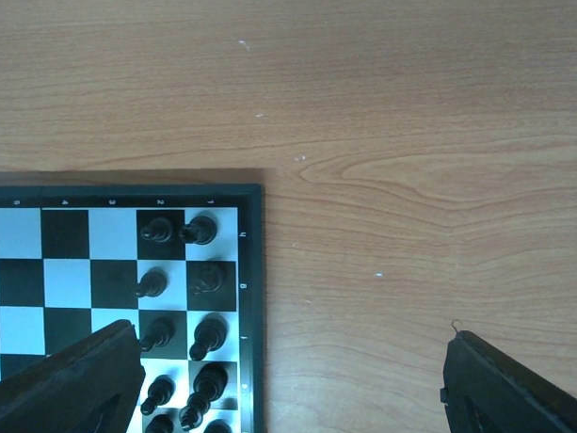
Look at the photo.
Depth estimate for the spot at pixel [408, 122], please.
It's 23 centimetres away.

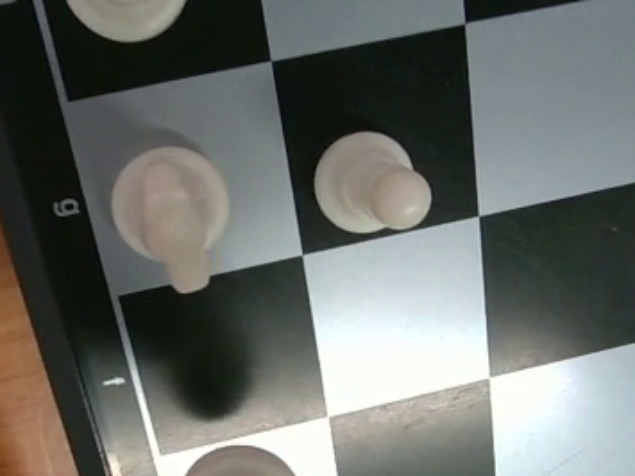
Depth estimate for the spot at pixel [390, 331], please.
It's 13 centimetres away.

